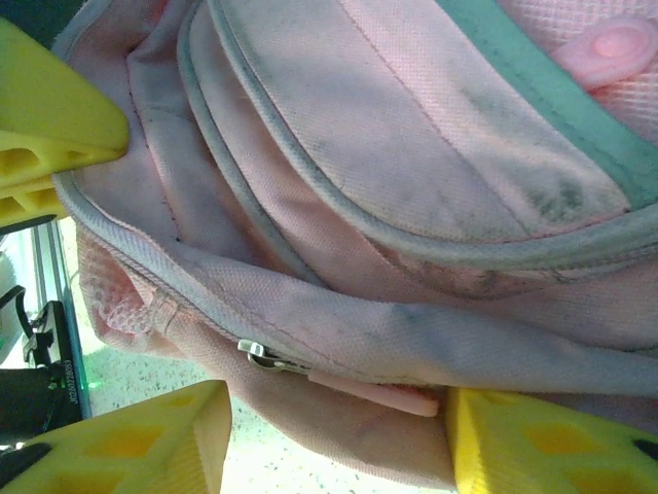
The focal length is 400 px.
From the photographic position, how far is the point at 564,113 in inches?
2.93

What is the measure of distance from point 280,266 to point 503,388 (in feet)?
0.195

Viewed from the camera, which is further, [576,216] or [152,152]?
[152,152]

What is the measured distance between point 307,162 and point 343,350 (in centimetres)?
4.4

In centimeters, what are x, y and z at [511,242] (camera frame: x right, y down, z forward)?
(3.5, -0.2, 7.7)

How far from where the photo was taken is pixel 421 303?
0.304 feet

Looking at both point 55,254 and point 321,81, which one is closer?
point 321,81

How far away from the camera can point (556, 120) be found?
7.5cm

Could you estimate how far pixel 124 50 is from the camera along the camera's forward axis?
0.457ft

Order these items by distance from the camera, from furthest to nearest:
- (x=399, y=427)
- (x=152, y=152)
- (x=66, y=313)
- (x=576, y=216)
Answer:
(x=66, y=313) > (x=152, y=152) > (x=399, y=427) > (x=576, y=216)

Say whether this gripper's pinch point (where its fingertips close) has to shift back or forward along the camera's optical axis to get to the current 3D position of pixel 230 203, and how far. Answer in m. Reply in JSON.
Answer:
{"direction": "forward", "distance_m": 0.023}

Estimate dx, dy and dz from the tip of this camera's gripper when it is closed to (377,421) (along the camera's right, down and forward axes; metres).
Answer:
(0.010, 0.006, 0.002)

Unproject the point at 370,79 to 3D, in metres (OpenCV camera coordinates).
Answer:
(0.009, -0.040, 0.093)

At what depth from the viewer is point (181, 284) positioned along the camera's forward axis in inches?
3.63

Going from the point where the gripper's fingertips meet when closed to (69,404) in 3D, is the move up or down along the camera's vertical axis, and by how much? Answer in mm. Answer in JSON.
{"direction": "down", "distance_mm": 100}

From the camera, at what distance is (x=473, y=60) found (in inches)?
3.24

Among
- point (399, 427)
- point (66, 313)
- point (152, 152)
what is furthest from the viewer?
point (66, 313)

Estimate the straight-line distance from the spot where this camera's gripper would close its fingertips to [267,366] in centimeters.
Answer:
1.8

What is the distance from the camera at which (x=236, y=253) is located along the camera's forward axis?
0.358 feet

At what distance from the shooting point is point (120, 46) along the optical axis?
138 millimetres

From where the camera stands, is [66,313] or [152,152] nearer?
[152,152]

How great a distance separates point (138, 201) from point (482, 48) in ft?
0.310

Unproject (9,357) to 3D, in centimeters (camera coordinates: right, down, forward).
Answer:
(-33.3, 11.0, 41.3)

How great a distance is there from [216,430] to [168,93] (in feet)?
0.352

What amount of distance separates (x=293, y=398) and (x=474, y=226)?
58mm

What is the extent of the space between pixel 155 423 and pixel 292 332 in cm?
3.0

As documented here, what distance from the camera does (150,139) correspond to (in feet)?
0.400
